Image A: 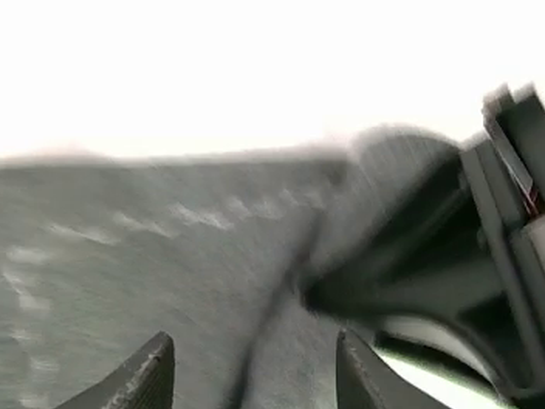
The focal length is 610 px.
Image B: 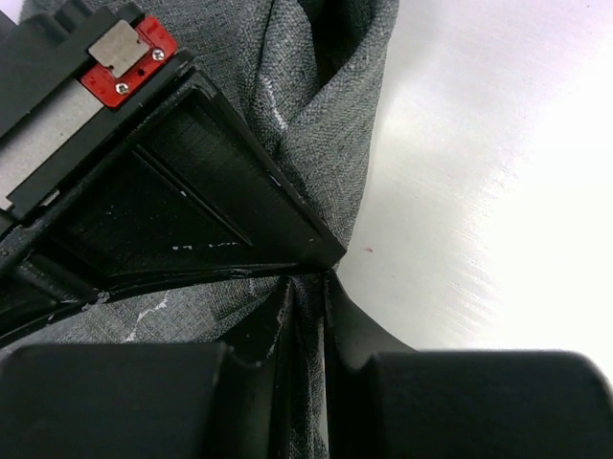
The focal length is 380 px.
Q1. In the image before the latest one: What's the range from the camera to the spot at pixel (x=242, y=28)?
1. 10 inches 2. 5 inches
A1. 1. 10 inches

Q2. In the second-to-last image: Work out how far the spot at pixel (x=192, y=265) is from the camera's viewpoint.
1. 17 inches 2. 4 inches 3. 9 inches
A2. 3. 9 inches

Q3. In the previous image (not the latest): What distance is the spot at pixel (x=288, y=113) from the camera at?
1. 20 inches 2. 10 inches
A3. 2. 10 inches

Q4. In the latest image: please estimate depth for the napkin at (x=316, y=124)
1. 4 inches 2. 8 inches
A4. 1. 4 inches

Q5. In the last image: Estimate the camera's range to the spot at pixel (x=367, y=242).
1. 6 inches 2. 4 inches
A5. 1. 6 inches

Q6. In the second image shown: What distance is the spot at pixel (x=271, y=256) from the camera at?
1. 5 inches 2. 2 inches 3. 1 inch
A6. 1. 5 inches

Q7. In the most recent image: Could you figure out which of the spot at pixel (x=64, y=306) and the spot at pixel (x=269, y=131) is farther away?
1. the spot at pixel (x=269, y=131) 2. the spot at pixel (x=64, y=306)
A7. 1. the spot at pixel (x=269, y=131)

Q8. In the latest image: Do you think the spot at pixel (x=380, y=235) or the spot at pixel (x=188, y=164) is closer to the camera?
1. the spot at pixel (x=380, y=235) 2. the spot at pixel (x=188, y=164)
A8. 2. the spot at pixel (x=188, y=164)

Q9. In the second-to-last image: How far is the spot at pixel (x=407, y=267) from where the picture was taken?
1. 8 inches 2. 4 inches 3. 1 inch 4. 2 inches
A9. 1. 8 inches

